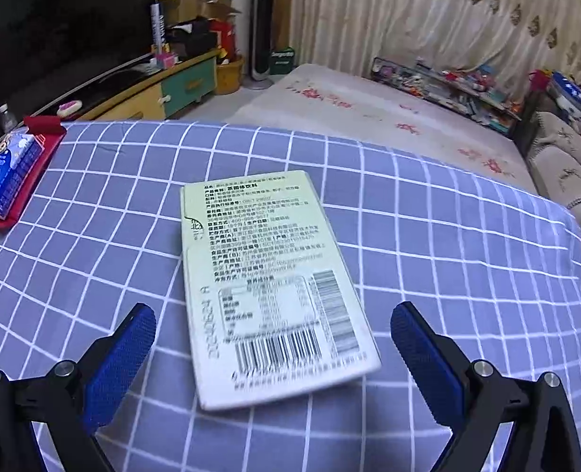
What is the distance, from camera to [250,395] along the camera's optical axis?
0.090 m

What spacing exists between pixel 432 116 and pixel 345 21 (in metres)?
1.138

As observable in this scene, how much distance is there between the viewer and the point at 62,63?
86.8cm

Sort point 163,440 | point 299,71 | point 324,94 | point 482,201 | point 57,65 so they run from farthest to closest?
1. point 299,71
2. point 324,94
3. point 57,65
4. point 482,201
5. point 163,440

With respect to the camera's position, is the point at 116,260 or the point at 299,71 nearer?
the point at 116,260

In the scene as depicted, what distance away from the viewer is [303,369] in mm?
98

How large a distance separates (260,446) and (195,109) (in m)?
1.877

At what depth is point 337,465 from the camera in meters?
0.097

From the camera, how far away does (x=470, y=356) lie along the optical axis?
0.132 m

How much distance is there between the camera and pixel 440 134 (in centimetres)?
146.5

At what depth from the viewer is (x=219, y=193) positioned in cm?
14.4

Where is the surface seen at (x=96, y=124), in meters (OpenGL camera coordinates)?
(-0.167, 0.096, -0.198)

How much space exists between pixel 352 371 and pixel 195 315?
6.4cm

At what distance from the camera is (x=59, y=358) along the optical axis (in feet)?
0.346

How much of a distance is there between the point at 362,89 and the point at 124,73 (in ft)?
4.938

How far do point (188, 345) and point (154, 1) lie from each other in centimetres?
185.3

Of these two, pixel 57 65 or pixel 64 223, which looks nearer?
pixel 64 223

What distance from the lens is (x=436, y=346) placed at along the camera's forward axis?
0.256ft

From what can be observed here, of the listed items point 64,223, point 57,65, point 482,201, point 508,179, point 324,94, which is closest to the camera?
point 64,223

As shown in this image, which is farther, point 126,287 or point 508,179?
point 508,179

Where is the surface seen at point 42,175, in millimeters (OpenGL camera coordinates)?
(-210, 51, -177)

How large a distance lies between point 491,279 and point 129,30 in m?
1.798

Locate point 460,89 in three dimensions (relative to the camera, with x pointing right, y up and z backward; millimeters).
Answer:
(1321, 1093, -1729)
